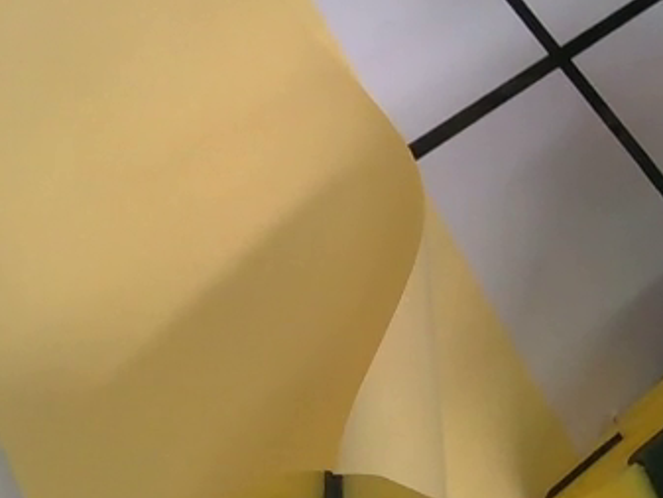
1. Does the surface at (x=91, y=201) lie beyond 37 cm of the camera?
no
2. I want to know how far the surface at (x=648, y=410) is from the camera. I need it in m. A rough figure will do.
0.14
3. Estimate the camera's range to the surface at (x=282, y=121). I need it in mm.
163
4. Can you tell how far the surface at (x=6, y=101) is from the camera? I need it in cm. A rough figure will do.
15
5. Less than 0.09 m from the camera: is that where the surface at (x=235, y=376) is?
no
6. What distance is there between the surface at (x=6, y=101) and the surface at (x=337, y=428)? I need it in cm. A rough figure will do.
9
